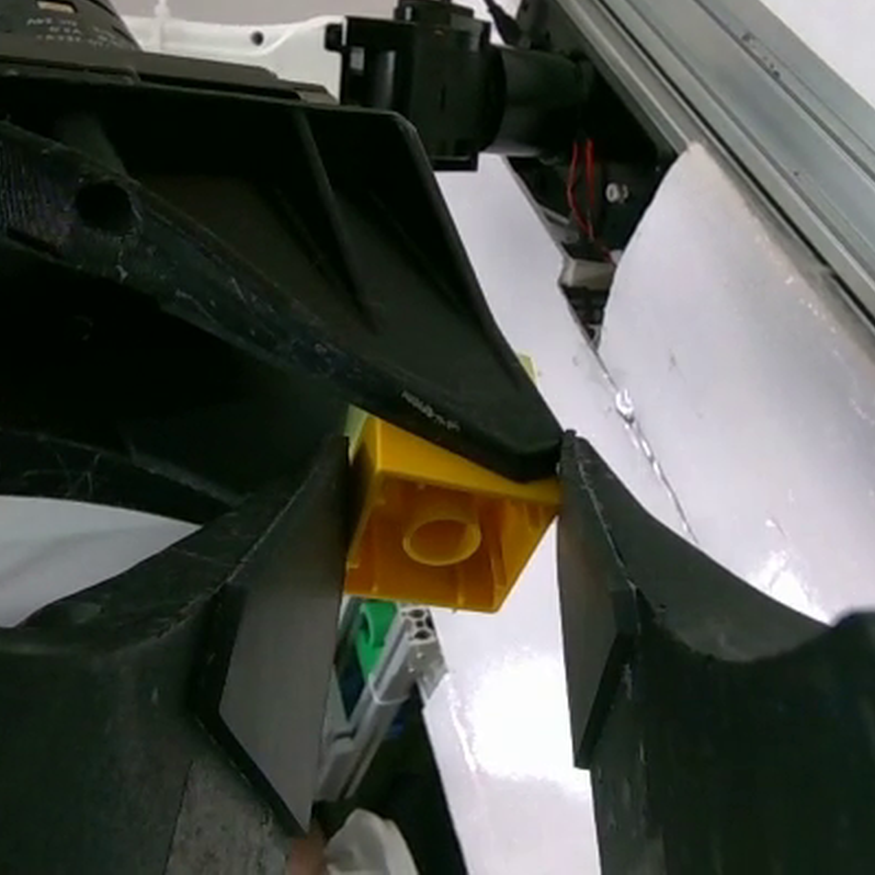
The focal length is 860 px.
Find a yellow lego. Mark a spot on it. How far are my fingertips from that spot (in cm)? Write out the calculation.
Where the fingertips would meet: pixel (452, 453), depth ≈ 14.9 cm
Yellow lego: pixel (450, 533), depth ≈ 14.9 cm
Ahead = object depth - fingertip depth = 14.9 - 14.9 = 0.0 cm
Right of the fingertips ≈ 0.0 cm
Down from the fingertips ≈ 1.4 cm
Distance = √(ahead² + right² + down²) = √(0.0² + 0.0² + 1.4²) = 1.4 cm
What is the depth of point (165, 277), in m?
0.14
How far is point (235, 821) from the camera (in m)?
0.08
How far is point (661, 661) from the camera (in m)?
0.06
